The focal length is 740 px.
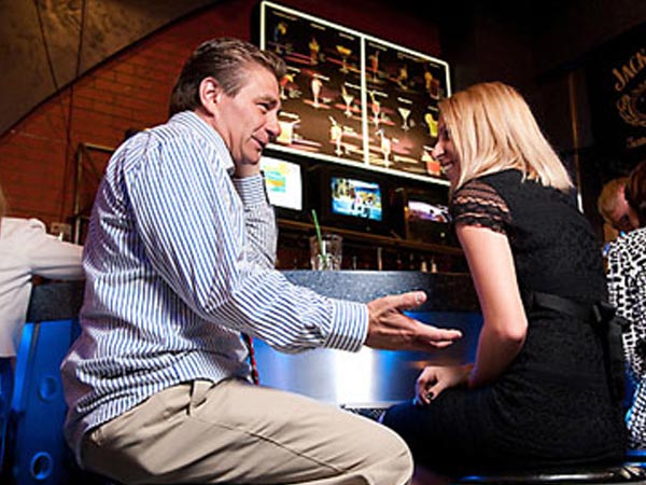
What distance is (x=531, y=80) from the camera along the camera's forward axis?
237 inches

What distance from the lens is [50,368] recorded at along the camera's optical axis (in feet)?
6.04

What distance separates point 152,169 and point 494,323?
0.63 metres

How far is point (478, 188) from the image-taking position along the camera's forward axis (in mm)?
1390

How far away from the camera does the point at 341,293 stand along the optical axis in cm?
171

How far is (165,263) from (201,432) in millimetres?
248

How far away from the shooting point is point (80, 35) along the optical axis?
4402mm

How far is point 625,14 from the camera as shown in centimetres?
530

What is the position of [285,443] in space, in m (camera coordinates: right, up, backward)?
(-0.05, -0.28, -1.04)

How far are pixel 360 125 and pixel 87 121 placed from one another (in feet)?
5.74

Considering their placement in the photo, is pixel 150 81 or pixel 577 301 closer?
pixel 577 301

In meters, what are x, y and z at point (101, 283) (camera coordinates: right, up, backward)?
(-0.34, -0.06, -1.13)

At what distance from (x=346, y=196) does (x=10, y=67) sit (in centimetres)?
208

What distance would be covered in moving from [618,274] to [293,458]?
1136 millimetres

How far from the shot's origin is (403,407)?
4.80 ft

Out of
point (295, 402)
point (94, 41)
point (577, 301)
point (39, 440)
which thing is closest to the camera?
point (295, 402)

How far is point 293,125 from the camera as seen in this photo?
4.58m

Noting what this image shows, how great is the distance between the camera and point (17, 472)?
1760 mm

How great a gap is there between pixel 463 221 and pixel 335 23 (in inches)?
159

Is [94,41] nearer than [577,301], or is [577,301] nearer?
[577,301]

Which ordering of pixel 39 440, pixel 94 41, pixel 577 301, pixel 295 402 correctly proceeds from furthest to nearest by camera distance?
pixel 94 41, pixel 39 440, pixel 577 301, pixel 295 402

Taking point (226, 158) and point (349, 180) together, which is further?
point (349, 180)

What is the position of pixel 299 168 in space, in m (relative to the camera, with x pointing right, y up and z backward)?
(-0.14, 0.45, -4.46)
